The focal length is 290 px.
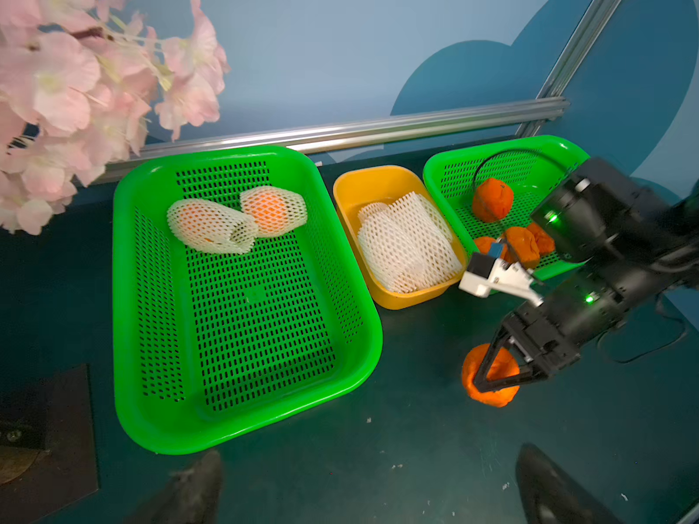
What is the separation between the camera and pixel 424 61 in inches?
21.86

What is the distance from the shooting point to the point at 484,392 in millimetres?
305

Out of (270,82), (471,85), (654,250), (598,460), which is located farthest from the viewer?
(471,85)

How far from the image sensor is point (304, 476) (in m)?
0.333

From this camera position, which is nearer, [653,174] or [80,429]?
[80,429]

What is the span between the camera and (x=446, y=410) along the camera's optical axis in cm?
38.0

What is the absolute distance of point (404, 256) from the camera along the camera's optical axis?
0.392m

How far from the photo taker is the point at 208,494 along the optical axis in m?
0.083

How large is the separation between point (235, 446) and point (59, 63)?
0.346m

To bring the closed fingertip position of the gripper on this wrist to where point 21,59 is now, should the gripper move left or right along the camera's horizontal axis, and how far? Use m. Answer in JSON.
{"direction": "left", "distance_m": 0.168}

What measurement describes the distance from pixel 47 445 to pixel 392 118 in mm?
659

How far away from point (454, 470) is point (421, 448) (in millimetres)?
46

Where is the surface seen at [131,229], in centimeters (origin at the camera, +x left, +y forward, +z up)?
(25.9, 37.3, 3.5)

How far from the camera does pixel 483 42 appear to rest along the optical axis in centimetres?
55.9

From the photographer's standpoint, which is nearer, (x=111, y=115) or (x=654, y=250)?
(x=111, y=115)

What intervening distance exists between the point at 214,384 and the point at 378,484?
0.753ft

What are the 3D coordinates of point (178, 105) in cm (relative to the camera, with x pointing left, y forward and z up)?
(10.4, 19.3, 8.9)

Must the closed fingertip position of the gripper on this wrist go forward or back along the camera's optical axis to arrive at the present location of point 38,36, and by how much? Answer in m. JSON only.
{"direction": "forward", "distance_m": 0.073}

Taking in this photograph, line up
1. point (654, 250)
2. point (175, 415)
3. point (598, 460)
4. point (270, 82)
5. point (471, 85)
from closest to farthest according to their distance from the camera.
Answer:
point (654, 250) < point (175, 415) < point (598, 460) < point (270, 82) < point (471, 85)

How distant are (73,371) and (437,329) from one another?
468mm

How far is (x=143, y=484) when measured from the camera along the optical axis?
1.044 feet

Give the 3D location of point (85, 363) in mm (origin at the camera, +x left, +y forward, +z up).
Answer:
(318, 372, -116)

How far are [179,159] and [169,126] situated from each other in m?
0.279

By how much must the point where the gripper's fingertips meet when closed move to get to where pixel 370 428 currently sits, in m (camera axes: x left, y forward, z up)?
(-0.021, 0.270, -0.143)

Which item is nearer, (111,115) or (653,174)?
(111,115)

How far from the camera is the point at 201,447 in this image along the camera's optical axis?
0.858 feet

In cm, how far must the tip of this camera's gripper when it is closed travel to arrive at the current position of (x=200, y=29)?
22.6
